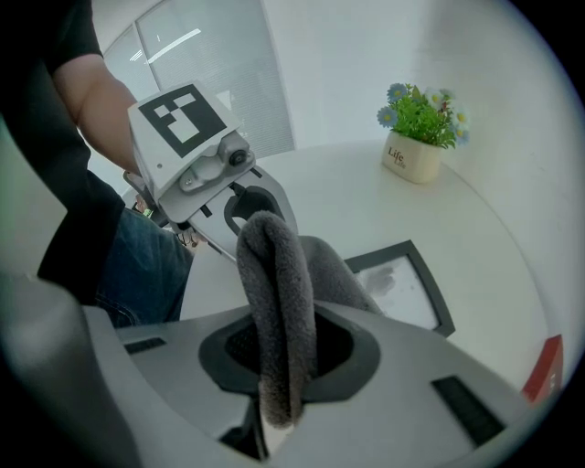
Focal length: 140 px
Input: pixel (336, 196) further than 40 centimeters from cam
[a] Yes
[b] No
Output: b
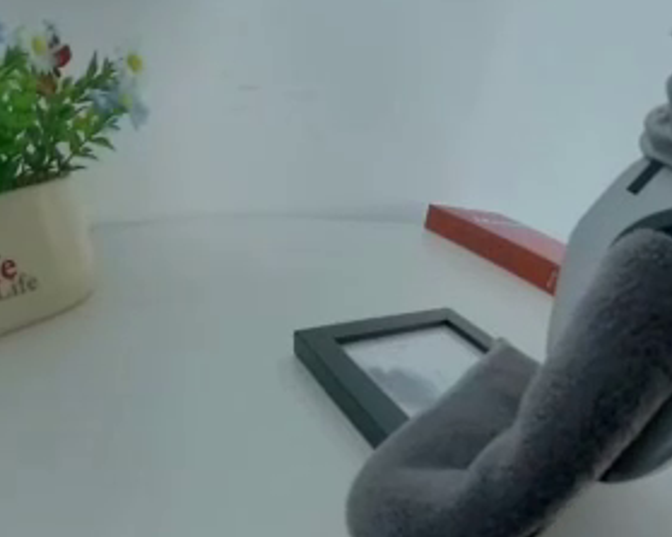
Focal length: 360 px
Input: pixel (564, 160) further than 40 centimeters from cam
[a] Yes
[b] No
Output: a
